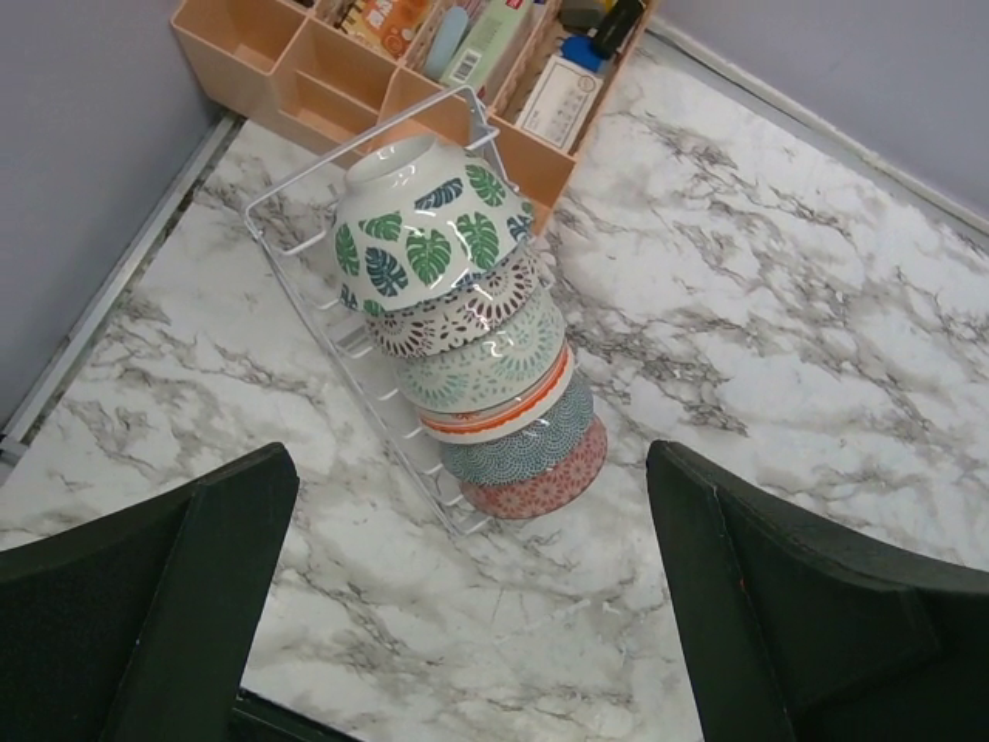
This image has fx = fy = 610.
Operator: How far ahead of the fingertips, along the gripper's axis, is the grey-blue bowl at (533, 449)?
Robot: Close to 5.1 inches.
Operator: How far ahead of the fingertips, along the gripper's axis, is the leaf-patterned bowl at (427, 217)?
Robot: Close to 6.5 inches.
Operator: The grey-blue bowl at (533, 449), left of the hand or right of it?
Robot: Hmm, right.
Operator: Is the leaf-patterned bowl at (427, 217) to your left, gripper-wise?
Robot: yep
